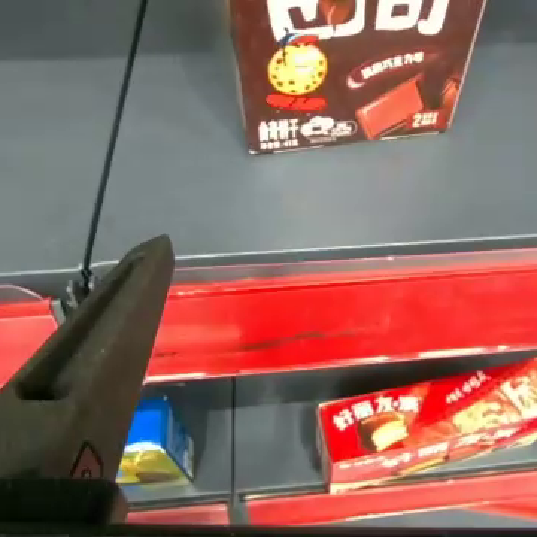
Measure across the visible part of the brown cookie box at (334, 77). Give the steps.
Actual size ≈ 9.2 cm
Edge pixels: (237, 77), (463, 77)
Size in the image = 463 - 237 = 226 px
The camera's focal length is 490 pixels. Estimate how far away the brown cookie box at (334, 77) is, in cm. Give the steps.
Distance from the camera = focal length * actual size / size in the image = 490 * 9.2 / 226 = 19.9 cm
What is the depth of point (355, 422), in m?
0.459
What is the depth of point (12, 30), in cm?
25.8
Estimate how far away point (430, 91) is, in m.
0.202
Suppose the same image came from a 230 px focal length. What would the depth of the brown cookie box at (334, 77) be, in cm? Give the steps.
Distance from the camera = focal length * actual size / size in the image = 230 * 9.2 / 226 = 9.4 cm
